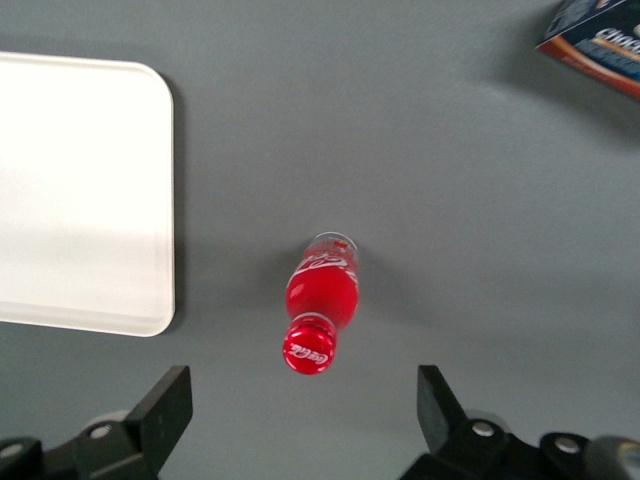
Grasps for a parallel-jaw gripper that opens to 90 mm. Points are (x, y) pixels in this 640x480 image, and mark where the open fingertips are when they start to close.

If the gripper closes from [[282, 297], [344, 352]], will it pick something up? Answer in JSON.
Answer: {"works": true}

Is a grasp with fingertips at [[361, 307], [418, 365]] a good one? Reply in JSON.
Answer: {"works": false, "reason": "misses"}

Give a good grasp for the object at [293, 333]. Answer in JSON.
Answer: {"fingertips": [[272, 319], [355, 335]]}

